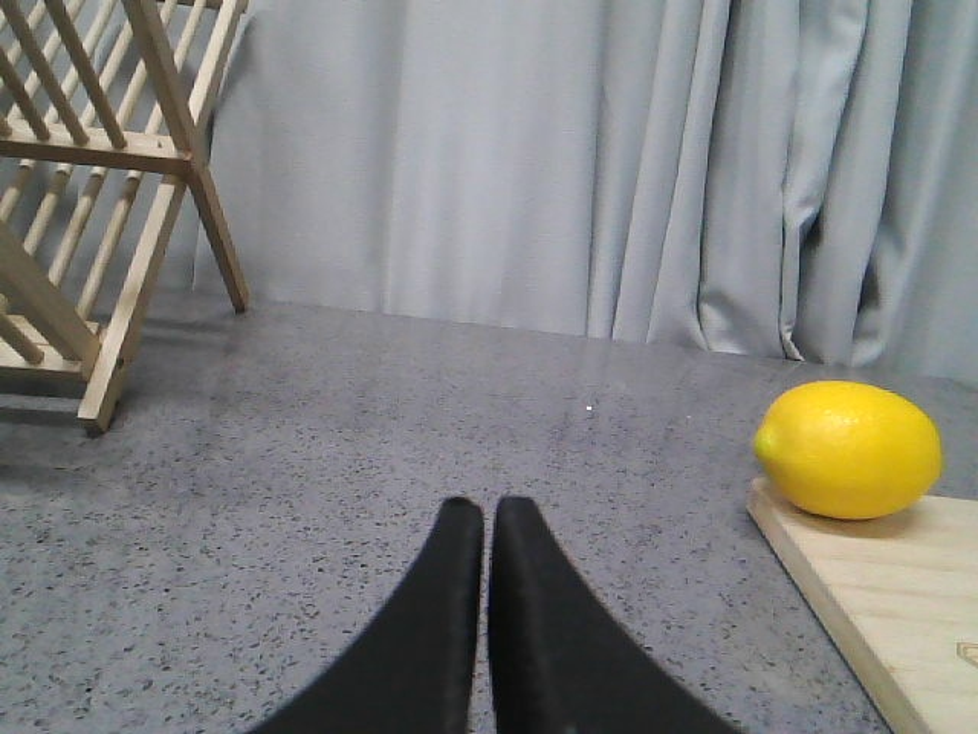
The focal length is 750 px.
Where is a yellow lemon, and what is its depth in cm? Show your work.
Pixel: (851, 447)
Opposite edges: (848, 381), (848, 520)
Size in pixels = 520 - 381 = 139 px
Physical size ≈ 6.5 cm
Distance from the camera = focal length × physical size / size in pixels = 750 × 6.5 / 139 = 35.1 cm
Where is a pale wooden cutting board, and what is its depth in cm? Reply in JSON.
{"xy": [902, 598], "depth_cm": 30.2}
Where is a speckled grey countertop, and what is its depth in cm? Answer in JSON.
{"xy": [384, 461], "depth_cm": 41.1}
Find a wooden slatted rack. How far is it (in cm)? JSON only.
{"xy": [92, 201], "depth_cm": 48.1}
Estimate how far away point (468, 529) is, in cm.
9.9
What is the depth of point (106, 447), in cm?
39.4
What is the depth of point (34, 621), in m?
0.262
